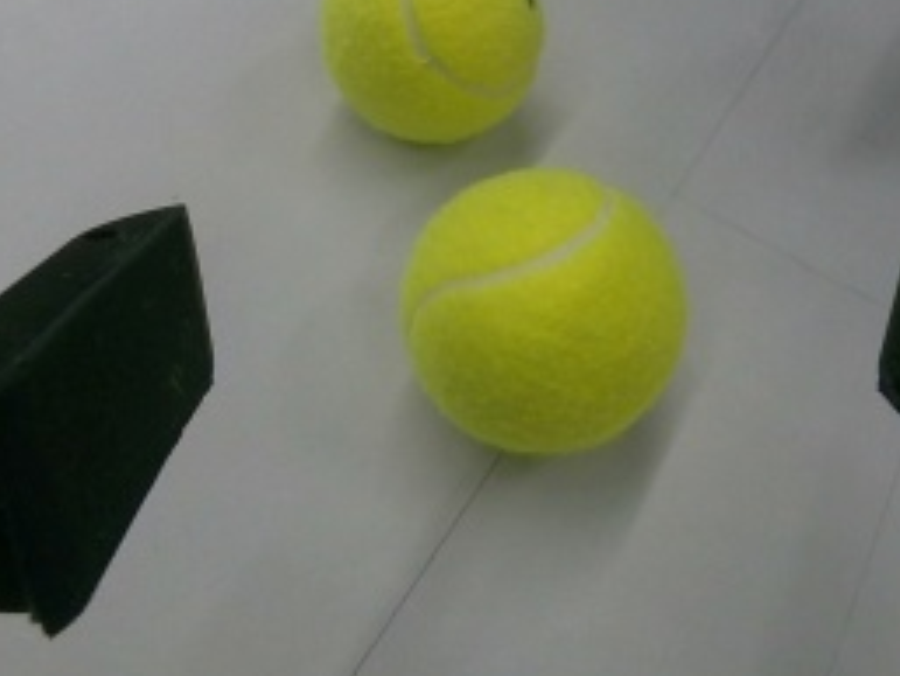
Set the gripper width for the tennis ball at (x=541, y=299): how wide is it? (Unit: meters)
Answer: About 0.061 m
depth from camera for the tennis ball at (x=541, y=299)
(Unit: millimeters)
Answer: About 151 mm
